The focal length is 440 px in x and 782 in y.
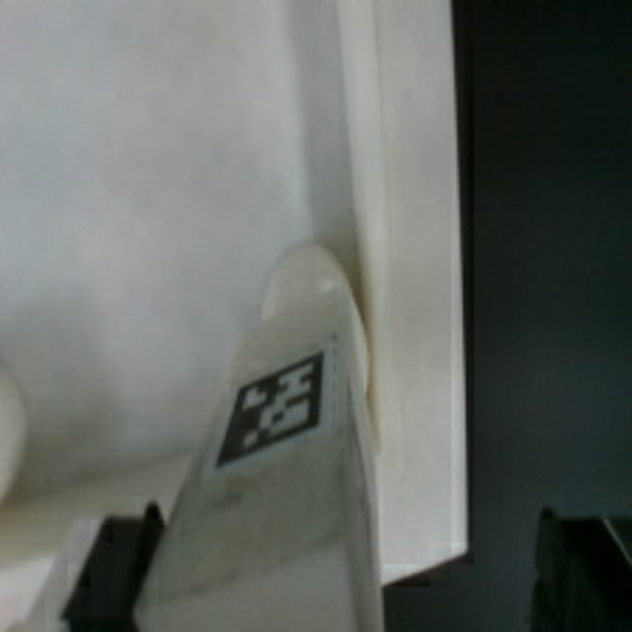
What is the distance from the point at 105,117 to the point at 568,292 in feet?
0.55

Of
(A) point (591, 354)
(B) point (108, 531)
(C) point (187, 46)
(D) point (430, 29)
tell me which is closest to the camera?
(B) point (108, 531)

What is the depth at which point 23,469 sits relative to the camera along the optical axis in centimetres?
16.0

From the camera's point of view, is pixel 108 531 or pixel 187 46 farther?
pixel 187 46

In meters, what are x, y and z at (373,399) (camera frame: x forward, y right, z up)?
(0.140, 0.017, -0.016)

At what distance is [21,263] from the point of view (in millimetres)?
149

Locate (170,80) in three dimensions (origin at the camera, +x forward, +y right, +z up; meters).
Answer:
(0.144, -0.048, 0.042)

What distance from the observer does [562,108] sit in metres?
0.16

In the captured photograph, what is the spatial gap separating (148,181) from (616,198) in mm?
168

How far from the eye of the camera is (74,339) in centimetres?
15.5

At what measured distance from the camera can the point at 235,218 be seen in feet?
0.50

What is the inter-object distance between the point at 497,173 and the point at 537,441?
6.5cm

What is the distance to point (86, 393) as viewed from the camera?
0.16 metres

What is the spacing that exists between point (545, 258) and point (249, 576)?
143 mm

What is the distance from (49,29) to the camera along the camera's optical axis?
139mm

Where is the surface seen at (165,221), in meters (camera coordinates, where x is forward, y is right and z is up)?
(0.151, -0.053, 0.017)

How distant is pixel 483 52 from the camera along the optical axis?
153 mm

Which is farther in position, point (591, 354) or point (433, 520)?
point (591, 354)

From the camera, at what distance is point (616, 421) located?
0.18m

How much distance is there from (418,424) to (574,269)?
7.7cm

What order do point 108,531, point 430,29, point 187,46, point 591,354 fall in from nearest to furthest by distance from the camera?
point 108,531 → point 430,29 → point 187,46 → point 591,354

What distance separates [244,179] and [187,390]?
48mm

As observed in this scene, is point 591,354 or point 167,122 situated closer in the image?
point 167,122
